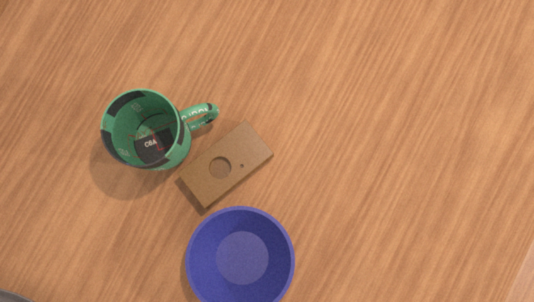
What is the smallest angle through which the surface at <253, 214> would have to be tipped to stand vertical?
32 deg

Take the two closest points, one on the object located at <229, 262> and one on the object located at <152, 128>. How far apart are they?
6.3 centimeters

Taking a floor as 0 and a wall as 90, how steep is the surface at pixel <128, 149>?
85 deg

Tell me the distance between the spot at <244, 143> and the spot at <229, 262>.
12.6 centimeters

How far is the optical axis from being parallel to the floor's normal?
7 deg

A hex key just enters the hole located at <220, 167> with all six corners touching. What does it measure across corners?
2.3 centimeters

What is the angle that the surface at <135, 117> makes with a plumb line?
5 deg

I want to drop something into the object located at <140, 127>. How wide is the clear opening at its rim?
6.9 centimeters

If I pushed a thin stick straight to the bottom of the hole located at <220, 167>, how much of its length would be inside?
1.0 centimeters

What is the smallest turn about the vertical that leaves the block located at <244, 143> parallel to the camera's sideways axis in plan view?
39 deg

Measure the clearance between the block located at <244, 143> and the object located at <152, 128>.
0.8 centimeters

